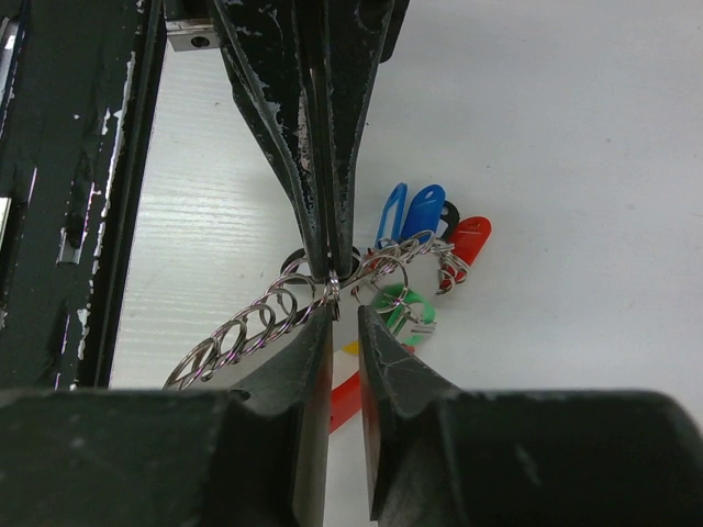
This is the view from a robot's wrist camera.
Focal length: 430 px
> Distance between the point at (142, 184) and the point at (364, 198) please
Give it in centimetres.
11.9
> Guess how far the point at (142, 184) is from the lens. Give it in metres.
0.226
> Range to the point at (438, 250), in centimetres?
21.7
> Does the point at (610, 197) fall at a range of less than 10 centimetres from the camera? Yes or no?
no
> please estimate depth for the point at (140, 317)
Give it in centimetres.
21.5
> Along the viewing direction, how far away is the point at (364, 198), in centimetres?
23.7
